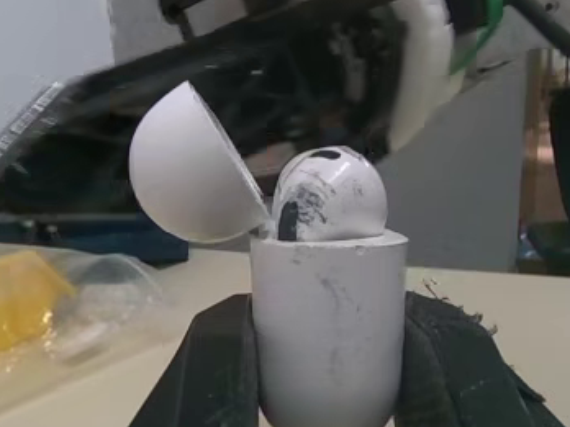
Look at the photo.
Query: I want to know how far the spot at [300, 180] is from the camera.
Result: 8.4 cm
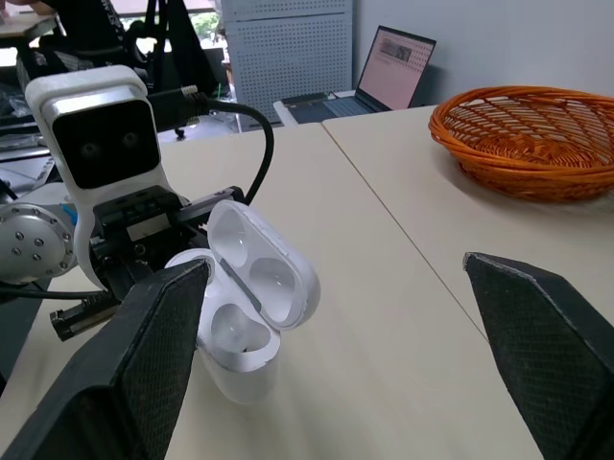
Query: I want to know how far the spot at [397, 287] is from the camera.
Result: 36.5 cm
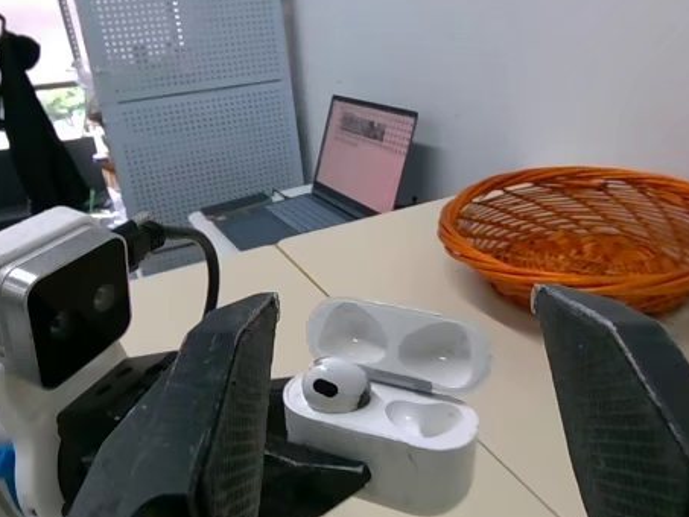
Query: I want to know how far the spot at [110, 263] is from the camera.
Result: 21.6 cm
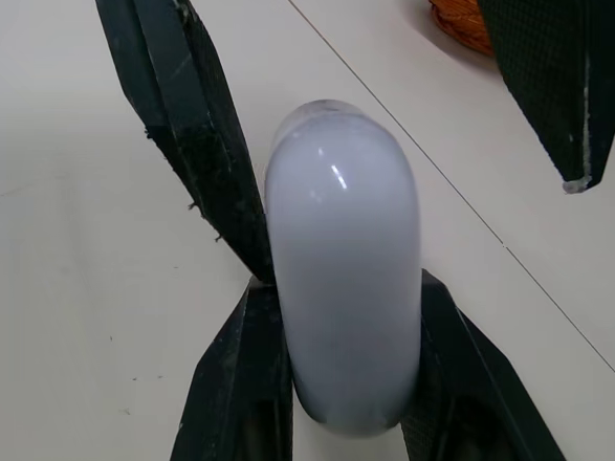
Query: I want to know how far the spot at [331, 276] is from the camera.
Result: 5.8 cm
